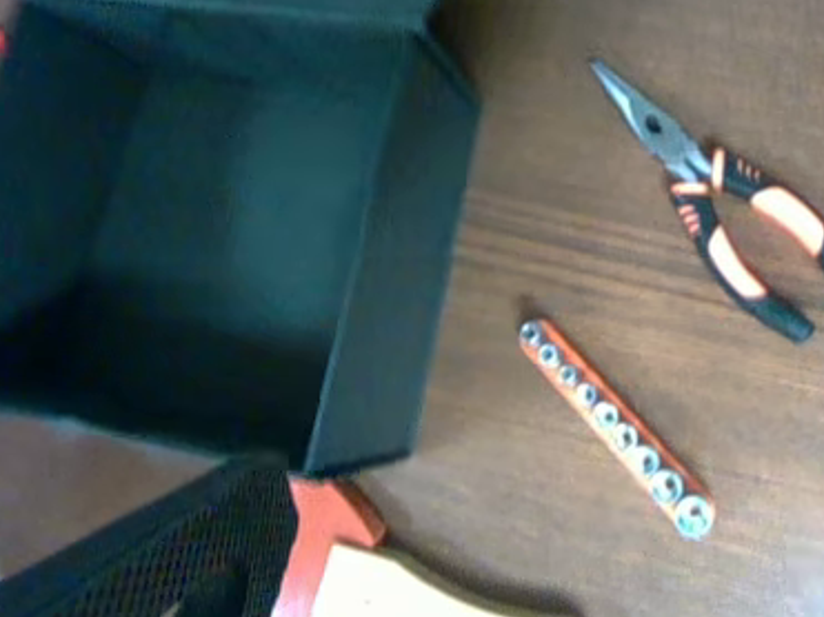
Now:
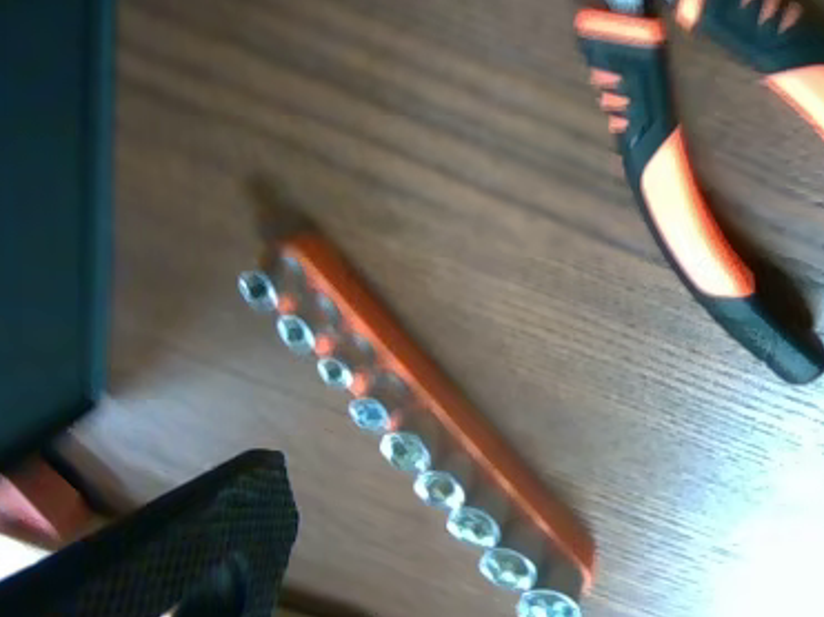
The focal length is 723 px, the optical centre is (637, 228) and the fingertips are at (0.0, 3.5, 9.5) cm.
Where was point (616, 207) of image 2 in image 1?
[698, 279]
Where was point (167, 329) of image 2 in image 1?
[456, 396]
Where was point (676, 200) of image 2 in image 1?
[724, 253]
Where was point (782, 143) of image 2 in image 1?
[767, 236]
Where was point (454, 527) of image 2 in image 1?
[633, 461]
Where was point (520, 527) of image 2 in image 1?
[668, 467]
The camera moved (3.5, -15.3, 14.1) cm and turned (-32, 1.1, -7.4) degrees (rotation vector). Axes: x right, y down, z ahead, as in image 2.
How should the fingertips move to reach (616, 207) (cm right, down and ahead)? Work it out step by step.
In image 1: (698, 279)
Lens distortion: small
Without the rotation = (698, 279) rotated by (32, -1.1, 7.4) degrees = (711, -146)
Shift in y = -146 - 207 = -353 px
Pixels from centre = -146 - 228 = -374 px
Depth = (focal length × move down - pixels from centre × move ahead) / shift = (723 × (-15.3) - (-374) × 14.1) / (-353) = (-11061.9 - (-5273.4)) / (-353) = -5788.5 / (-353) = 16.4 cm
Right of the camera = (x - centre x) × depth / focal length = (616 - 637) × 16.4 / 723 = -0.5 cm
Down from the camera = (y - centre y) × depth / focal length = (207 - 228) × 16.4 / 723 = -0.5 cm
Offset = (right, down, depth) - fingertips = (-0.5, -0.5, 16.4) - (0.0, 3.5, 9.5) = (-0.5, -4.0, 6.9) cm
Is that point where the fingertips would close? no
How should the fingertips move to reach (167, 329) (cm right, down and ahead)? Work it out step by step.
In image 1: (456, 396)
Lens distortion: small
Without the rotation = (456, 396) rotated by (32, -1.1, 7.4) degrees = (440, -47)
Shift in y = -47 - 329 = -376 px
Pixels from centre = -47 - 228 = -275 px
Depth = (focal length × move down - pixels from centre × move ahead) / shift = (723 × (-15.3) - (-275) × 14.1) / (-376) = (-11061.9 - (-3877.5)) / (-376) = -7184.4 / (-376) = 19.1 cm
Right of the camera = (x - centre x) × depth / focal length = (167 - 637) × 19.1 / 723 = -12.4 cm
Down from the camera = (y - centre y) × depth / focal length = (329 - 228) × 19.1 / 723 = 2.7 cm
Offset = (right, down, depth) - fingertips = (-12.4, 2.7, 19.1) - (0.0, 3.5, 9.5) = (-12.4, -0.8, 9.6) cm
Is that point where the fingertips would close? no
